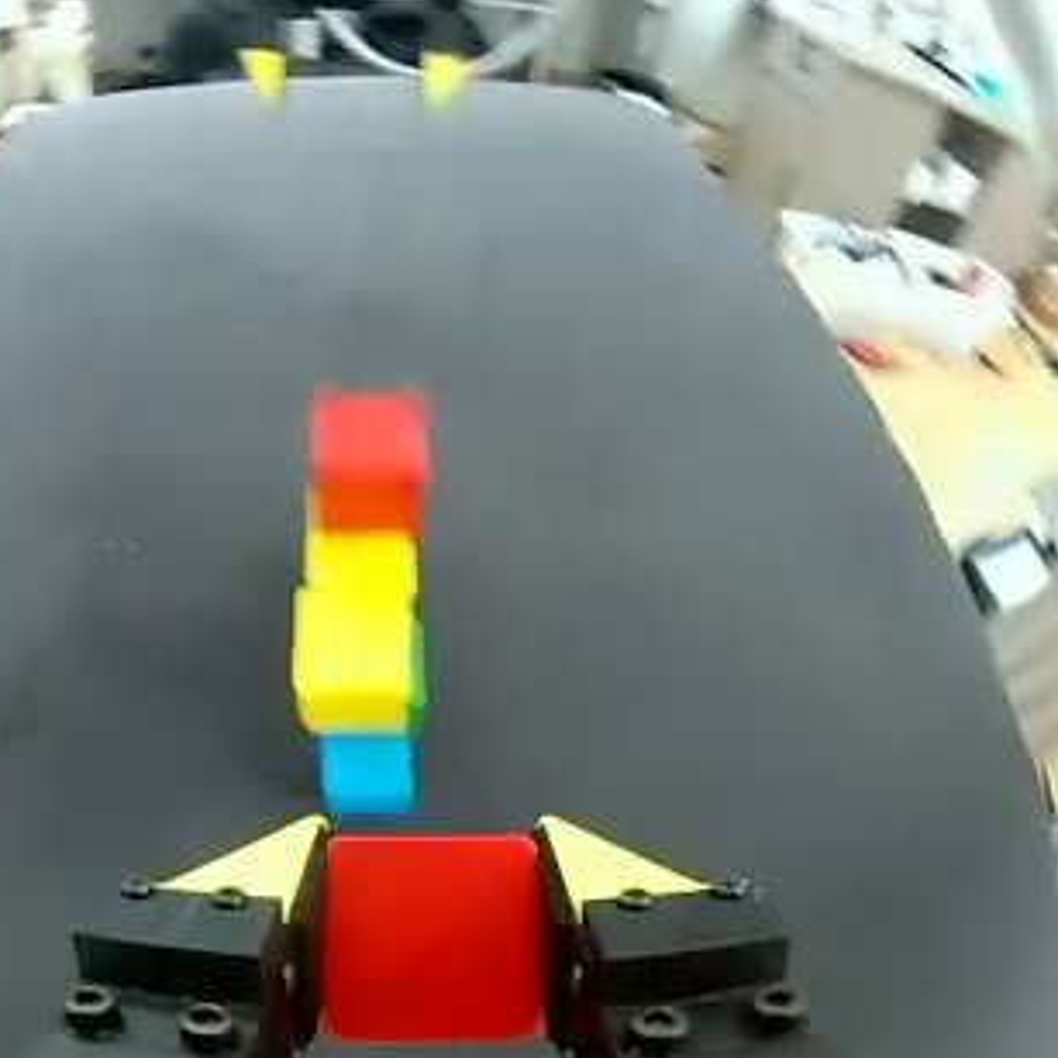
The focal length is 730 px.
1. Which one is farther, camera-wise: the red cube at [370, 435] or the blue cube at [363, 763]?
the blue cube
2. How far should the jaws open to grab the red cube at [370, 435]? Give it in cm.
3.2 cm
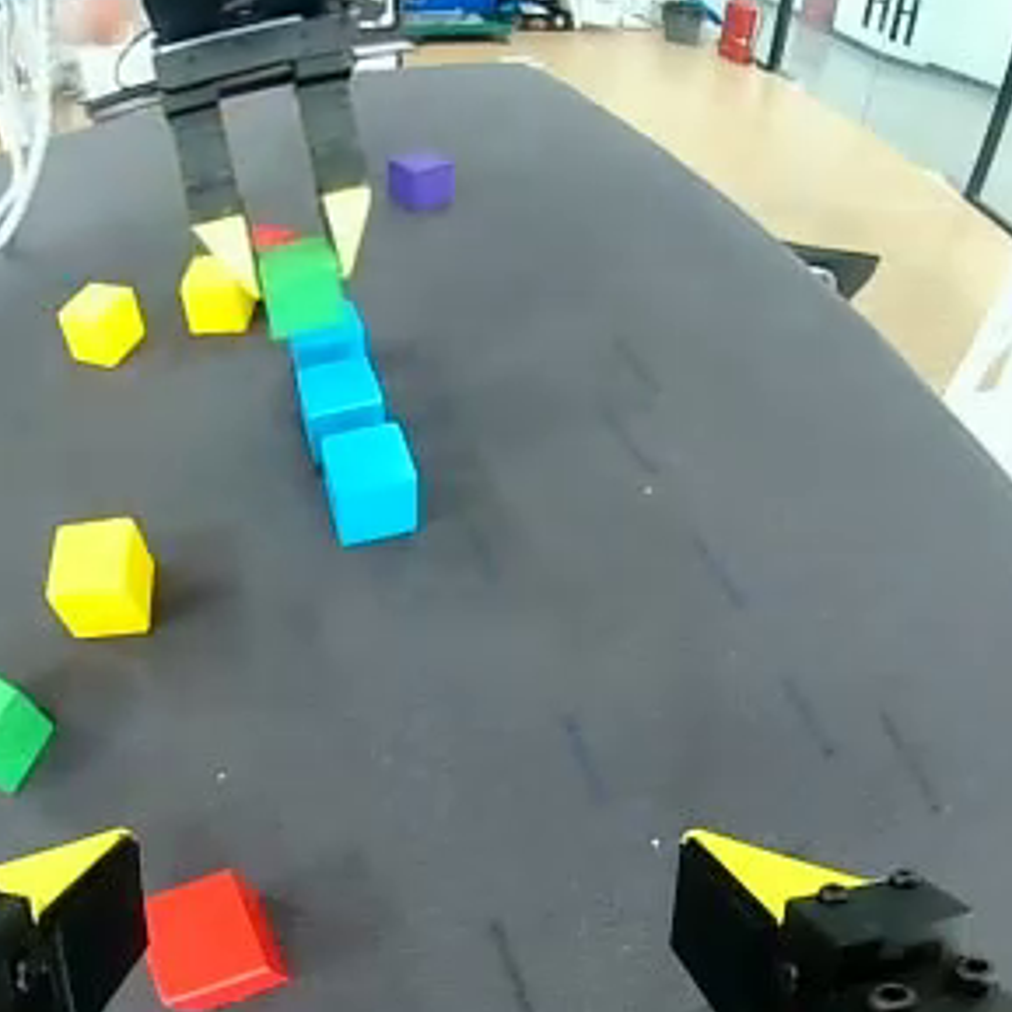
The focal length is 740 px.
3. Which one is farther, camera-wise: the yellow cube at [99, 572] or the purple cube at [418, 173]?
the purple cube
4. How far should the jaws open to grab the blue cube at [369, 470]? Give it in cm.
3.0 cm
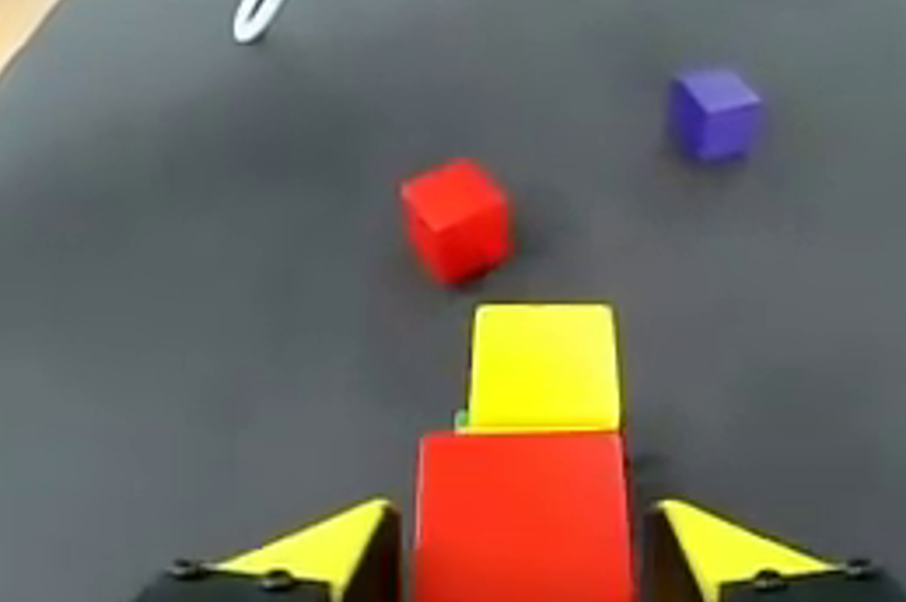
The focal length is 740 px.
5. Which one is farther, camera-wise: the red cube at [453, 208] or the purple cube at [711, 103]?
the purple cube
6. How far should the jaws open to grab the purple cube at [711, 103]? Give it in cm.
4.0 cm
